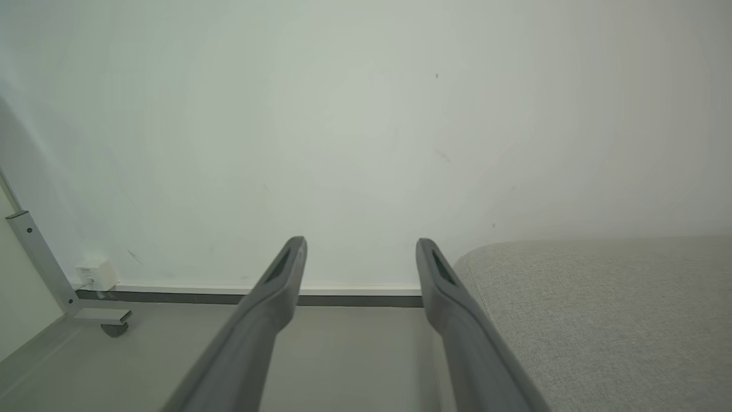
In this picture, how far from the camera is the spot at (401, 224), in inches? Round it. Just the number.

28

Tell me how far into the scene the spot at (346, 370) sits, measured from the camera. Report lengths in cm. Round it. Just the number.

65

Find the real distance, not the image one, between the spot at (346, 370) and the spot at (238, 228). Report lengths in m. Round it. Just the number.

0.47

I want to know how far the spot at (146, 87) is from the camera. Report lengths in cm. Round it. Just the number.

62

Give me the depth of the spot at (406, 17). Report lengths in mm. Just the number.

519

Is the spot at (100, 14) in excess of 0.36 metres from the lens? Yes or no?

yes

